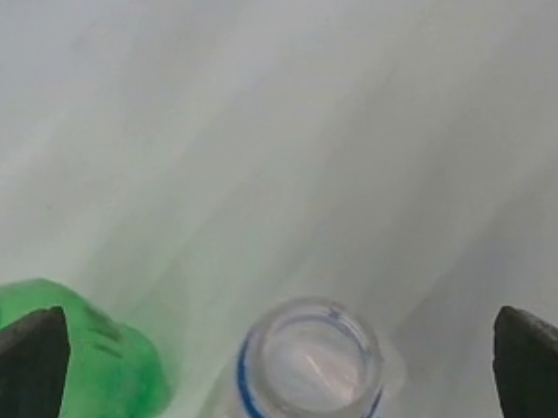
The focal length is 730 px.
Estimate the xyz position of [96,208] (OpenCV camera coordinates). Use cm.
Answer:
(-10.9, 0.0, 43.8)

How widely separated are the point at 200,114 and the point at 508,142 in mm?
180

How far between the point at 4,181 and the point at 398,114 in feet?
0.813

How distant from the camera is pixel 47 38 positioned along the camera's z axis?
503mm

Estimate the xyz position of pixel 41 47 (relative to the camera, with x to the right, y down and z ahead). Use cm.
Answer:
(-16.1, -10.9, 50.1)

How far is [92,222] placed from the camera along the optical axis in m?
0.434

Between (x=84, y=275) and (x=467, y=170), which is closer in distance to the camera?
(x=467, y=170)

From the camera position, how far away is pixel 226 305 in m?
0.392

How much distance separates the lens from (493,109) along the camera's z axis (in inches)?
15.80

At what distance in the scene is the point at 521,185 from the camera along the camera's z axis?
38.0cm

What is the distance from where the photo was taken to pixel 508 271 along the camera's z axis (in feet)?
1.191

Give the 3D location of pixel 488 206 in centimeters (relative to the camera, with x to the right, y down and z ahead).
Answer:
(10.9, -0.1, 37.9)

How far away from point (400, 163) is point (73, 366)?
0.678 ft

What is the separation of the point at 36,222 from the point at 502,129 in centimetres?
27.7

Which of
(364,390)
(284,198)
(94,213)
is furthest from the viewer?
(94,213)

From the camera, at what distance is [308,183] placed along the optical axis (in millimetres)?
410

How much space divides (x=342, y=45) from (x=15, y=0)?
24.5cm

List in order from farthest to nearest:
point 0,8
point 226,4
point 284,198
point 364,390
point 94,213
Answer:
point 0,8 → point 226,4 → point 94,213 → point 284,198 → point 364,390

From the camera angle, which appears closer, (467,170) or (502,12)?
(467,170)

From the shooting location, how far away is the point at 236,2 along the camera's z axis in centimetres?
47.6

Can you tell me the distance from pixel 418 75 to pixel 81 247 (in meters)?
0.220

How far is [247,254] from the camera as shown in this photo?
15.79 inches
